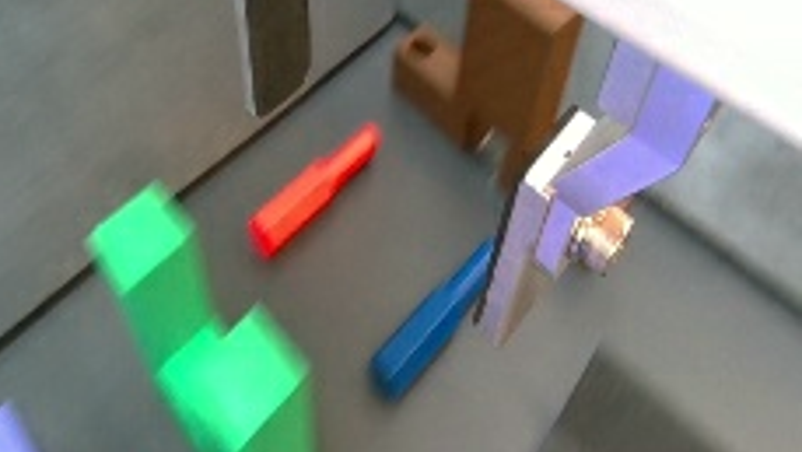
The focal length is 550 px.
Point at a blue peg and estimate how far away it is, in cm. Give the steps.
Position in the image: (439, 324)
Edges: (421, 302), (454, 332)
Apparent size = sqrt((454 - 421)^2 + (332 - 302)^2) = 45 px
True size: about 2.4 cm
Depth = focal length * true size / apparent size = 550 * 2.4 / 45 = 29.3 cm
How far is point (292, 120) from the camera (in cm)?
40.8
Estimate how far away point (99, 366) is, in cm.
31.2
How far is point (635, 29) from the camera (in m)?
0.066
